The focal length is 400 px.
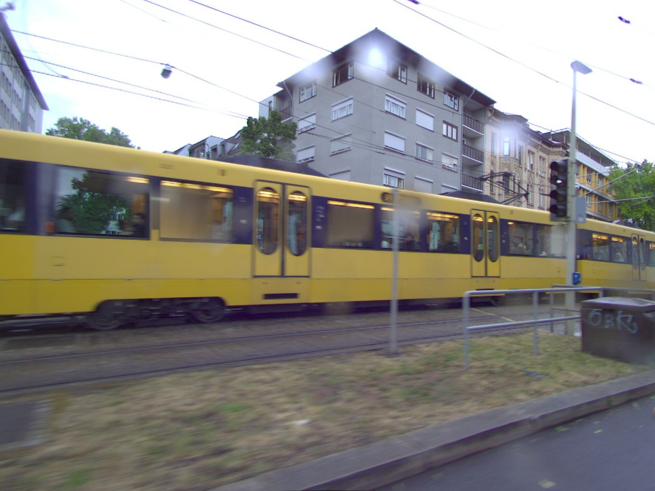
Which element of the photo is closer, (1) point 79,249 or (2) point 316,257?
(1) point 79,249

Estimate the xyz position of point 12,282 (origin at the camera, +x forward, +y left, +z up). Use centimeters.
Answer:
(673, 520, -59)

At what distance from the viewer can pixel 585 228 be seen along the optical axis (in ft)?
54.5

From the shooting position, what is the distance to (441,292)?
39.4 feet

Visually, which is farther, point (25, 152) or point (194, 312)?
point (194, 312)

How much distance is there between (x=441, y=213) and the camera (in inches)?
596

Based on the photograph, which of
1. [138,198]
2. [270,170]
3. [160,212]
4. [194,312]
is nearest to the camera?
[160,212]

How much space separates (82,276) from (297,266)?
431cm

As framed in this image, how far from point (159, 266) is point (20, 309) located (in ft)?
7.34

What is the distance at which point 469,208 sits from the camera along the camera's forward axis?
42.1 ft

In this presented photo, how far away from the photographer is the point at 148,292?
7791 mm

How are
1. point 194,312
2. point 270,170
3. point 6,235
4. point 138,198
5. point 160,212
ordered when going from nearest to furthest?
point 6,235
point 160,212
point 194,312
point 270,170
point 138,198

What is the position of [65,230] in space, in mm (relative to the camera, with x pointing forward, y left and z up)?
(7154, 4616, 255)

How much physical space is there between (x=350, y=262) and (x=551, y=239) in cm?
452

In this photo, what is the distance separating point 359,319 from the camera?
1042 cm

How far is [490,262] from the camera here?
13.2 meters

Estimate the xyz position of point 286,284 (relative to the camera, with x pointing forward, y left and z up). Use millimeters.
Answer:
(9318, 951, -864)

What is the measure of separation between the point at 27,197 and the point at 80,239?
4.88 feet

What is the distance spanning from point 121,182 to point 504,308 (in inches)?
431

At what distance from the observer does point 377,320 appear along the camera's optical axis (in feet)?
35.1

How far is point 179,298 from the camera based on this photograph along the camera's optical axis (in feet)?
27.0

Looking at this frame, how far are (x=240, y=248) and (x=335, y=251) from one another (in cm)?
244
